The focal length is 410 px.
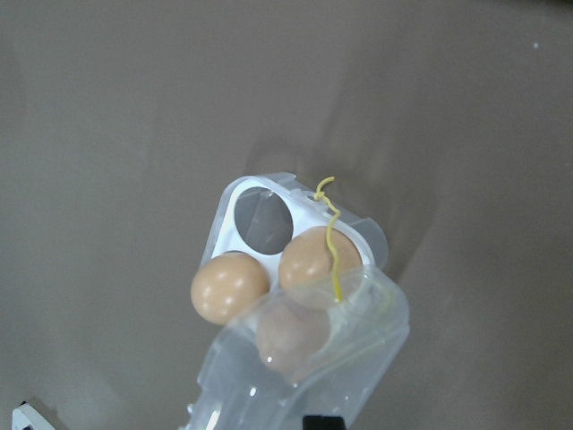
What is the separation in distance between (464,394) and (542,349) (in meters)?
0.053

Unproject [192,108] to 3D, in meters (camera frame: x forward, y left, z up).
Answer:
(0.294, 0.068, 0.074)

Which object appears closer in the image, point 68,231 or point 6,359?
point 68,231

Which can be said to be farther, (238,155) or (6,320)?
(6,320)

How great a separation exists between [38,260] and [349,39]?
15.76 inches

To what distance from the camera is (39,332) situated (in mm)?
480

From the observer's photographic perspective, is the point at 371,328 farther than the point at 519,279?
No

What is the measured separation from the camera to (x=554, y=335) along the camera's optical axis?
0.686 feet

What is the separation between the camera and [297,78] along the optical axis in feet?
0.815

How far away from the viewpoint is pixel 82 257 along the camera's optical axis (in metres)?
0.402

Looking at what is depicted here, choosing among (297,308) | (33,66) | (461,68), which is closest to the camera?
(297,308)

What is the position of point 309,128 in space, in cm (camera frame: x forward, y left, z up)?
(25.2, -1.3, 5.2)

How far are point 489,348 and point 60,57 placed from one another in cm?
39.0

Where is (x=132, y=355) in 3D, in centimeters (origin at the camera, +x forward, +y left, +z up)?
(39.6, 14.8, -13.5)

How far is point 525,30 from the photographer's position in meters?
0.187

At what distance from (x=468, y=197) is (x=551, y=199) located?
0.120 ft

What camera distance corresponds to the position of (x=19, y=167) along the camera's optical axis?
424mm

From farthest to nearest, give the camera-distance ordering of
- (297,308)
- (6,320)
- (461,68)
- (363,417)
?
(6,320) → (363,417) → (461,68) → (297,308)

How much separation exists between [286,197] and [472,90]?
0.109 metres

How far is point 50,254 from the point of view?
1.412 feet

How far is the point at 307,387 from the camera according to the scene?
15.8cm

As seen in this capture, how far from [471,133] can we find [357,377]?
0.428 feet

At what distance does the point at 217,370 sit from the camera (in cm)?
17.2
